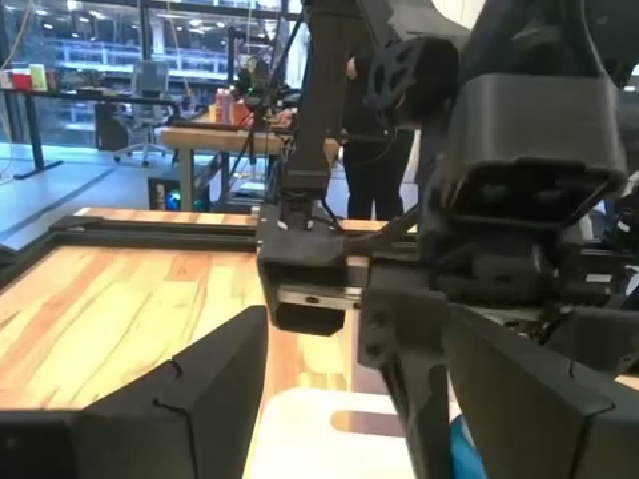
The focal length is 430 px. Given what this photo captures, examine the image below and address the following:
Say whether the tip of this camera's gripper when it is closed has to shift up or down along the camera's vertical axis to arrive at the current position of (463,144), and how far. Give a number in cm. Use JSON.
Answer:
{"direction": "up", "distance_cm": 5.0}

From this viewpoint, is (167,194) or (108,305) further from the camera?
(167,194)

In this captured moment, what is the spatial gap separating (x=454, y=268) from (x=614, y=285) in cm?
75.7

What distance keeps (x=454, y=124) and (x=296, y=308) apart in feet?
0.34

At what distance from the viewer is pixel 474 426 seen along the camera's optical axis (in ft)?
0.29

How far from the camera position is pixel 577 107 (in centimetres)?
12.8

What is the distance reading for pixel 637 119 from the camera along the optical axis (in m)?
0.13

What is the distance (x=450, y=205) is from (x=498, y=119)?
1.43 inches

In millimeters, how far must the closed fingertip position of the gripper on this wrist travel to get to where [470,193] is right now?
63

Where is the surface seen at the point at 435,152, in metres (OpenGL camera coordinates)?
(0.059, 0.044, -0.216)

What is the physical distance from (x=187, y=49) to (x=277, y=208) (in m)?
3.80

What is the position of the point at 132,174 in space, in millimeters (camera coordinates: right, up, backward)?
(-1759, 607, -4072)

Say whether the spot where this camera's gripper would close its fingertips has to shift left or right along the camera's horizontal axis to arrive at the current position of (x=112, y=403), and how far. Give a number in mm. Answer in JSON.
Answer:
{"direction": "left", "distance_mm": 40}

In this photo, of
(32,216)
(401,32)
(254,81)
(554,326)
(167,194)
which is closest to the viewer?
(554,326)

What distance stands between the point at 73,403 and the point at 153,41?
4.22 m

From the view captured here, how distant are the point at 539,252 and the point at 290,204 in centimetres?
53.3

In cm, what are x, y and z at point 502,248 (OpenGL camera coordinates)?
(6.7, -0.3, -15.7)

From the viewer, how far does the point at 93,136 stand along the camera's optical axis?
409.4cm

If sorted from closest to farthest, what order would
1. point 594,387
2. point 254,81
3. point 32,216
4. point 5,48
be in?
point 594,387
point 254,81
point 32,216
point 5,48

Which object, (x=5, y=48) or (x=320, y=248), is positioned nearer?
(x=320, y=248)

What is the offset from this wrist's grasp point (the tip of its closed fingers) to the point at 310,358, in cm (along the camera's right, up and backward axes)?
(-2.0, -10.2, -33.1)

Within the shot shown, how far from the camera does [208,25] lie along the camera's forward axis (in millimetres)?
3880

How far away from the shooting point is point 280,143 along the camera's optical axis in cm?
187.6

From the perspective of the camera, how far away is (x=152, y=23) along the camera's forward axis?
386.3cm

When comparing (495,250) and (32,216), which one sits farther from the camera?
(32,216)

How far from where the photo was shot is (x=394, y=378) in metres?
0.16

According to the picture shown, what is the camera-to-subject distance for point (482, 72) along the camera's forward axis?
0.613ft
